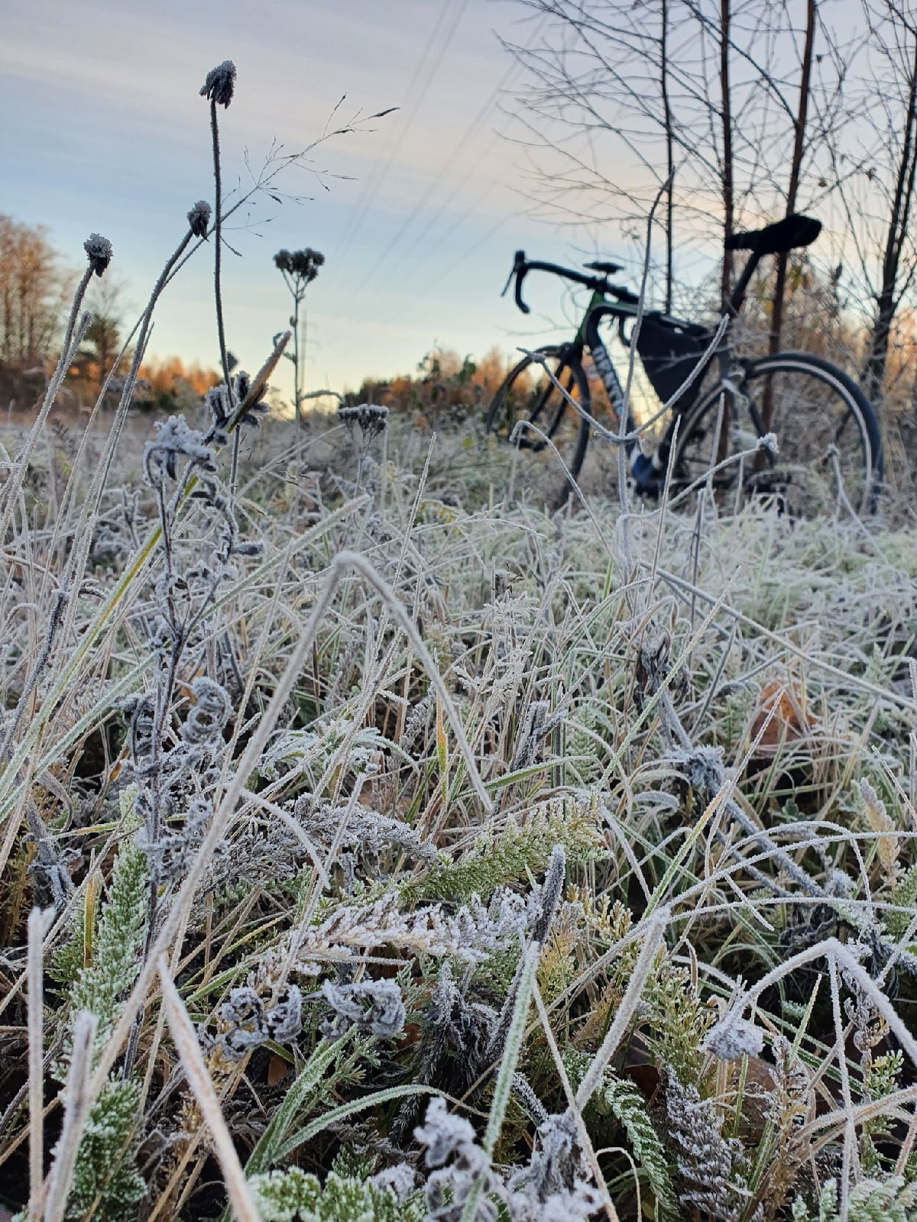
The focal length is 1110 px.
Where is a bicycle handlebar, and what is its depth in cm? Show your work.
Position in the image: (566, 274)
Endpoints: (510, 273), (636, 297)
Size in pixels = √((636 - 510)² + (297 - 273)²) = 128 px
True size ≈ 41.9 cm
Depth = focal length × true size / size in pixels = 1110 × 41.9 / 128 = 363.4 cm
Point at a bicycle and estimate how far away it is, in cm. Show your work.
Position in the image: (698, 405)
Endpoints: (526, 357), (878, 441)
Size in pixels = √((878 - 526)² + (441 - 357)²) = 362 px
True size ≈ 112.5 cm
Depth = focal length × true size / size in pixels = 1110 × 112.5 / 362 = 345.0 cm
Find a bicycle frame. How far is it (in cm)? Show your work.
Position in the image: (719, 354)
Endpoints: (575, 340), (741, 362)
Size in pixels = √((741 - 575)² + (362 - 340)²) = 167 px
True size ≈ 52.1 cm
Depth = focal length × true size / size in pixels = 1110 × 52.1 / 167 = 346.3 cm
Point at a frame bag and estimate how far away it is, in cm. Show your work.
Position in the image: (672, 357)
Endpoints: (660, 315), (682, 412)
Size in pixels = √((682 - 660)² + (412 - 315)²) = 99 px
True size ≈ 30.4 cm
Depth = focal length × true size / size in pixels = 1110 × 30.4 / 99 = 340.8 cm
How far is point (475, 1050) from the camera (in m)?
1.228
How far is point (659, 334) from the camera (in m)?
3.398
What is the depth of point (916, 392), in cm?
395.9
